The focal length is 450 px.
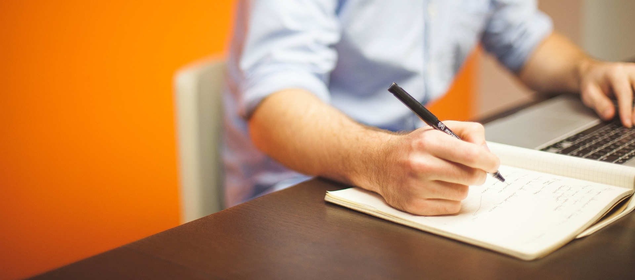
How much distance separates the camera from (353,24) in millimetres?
882

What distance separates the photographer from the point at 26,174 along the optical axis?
3.98ft

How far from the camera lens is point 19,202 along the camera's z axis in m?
1.22

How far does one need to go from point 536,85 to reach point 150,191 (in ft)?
3.96

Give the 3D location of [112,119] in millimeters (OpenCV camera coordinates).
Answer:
(-615, -61, 1355)

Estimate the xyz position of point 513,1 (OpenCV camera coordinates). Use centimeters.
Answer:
(49, -35, 112)

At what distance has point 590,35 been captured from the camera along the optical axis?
2186mm

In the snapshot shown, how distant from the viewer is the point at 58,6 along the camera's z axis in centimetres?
119

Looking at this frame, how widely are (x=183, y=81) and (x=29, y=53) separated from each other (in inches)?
23.2

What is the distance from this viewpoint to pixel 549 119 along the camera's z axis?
2.64 ft

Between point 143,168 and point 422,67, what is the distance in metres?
0.96

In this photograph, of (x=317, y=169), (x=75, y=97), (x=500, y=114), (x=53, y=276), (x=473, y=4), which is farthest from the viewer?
(x=75, y=97)

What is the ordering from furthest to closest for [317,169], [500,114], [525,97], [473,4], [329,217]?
1. [525,97]
2. [473,4]
3. [500,114]
4. [317,169]
5. [329,217]

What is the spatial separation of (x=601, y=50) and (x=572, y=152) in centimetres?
194

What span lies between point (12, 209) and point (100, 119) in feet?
1.08

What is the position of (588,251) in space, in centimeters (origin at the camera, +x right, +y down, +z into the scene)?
(23, 9, 38)

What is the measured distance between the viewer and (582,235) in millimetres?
400

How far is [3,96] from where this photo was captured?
1139 millimetres

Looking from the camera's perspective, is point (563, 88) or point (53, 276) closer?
point (53, 276)

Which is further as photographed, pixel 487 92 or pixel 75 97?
pixel 487 92

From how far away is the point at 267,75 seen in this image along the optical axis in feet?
2.31

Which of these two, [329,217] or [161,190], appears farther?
[161,190]

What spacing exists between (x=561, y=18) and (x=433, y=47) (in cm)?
169
